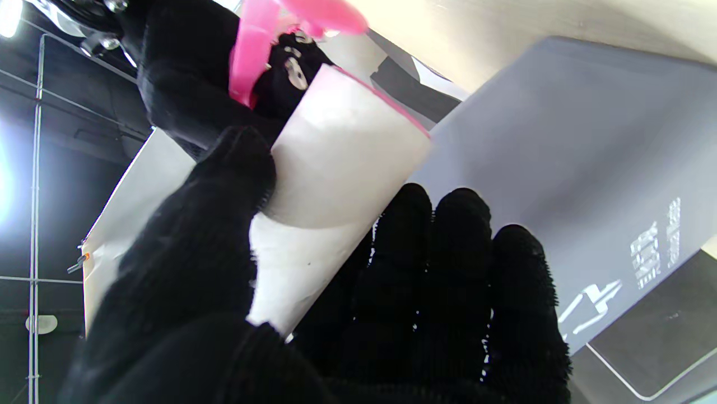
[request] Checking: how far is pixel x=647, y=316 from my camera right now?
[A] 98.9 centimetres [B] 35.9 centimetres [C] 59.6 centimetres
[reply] [B] 35.9 centimetres
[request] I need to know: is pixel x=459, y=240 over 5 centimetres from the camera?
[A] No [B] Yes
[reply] [B] Yes
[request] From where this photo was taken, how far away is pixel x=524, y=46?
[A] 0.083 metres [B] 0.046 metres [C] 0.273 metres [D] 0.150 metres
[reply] [C] 0.273 metres
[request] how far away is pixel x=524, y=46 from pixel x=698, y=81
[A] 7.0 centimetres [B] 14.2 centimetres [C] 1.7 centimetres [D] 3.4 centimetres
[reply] [B] 14.2 centimetres
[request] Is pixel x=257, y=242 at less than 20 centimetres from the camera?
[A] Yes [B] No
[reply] [A] Yes
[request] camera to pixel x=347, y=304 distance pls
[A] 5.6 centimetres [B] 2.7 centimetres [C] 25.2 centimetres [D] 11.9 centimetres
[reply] [D] 11.9 centimetres
